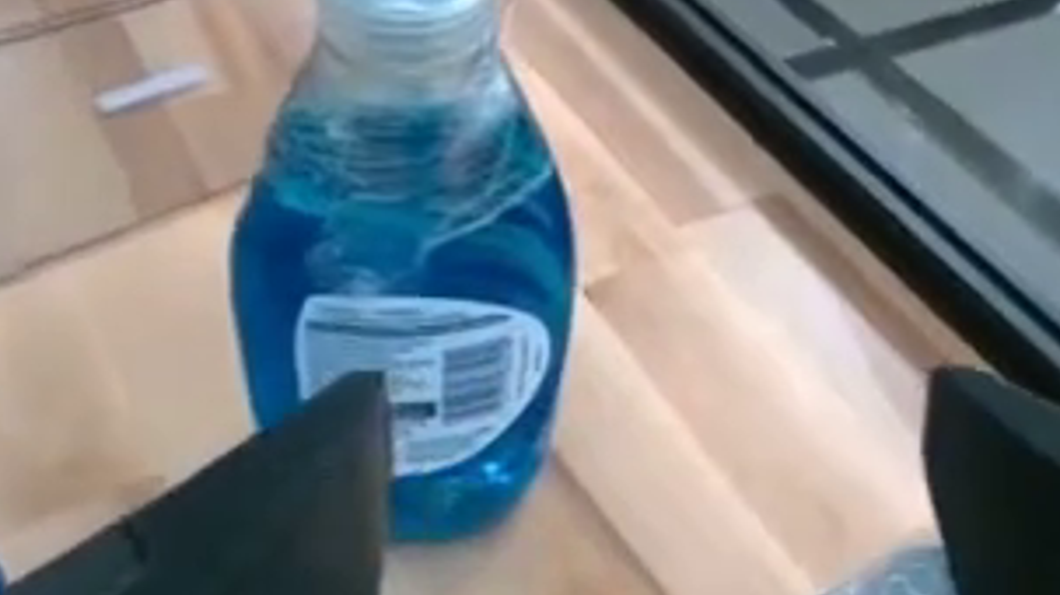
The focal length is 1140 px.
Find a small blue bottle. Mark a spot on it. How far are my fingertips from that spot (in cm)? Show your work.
Where the fingertips would meet: pixel (687, 430), depth ~ 10.9 cm
Small blue bottle: pixel (400, 274), depth ~ 21.8 cm
Ahead = object depth - fingertip depth = 21.8 - 10.9 = 10.9 cm
Right of the fingertips ~ -4.4 cm
Down from the fingertips ~ -1.1 cm
Distance = sqrt(ahead**2 + right**2 + down**2) = sqrt(10.9**2 + (-4.4)**2 + (-1.1)**2) = 11.8 cm
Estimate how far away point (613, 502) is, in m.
0.296
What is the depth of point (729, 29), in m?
0.430
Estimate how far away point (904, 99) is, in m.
1.890
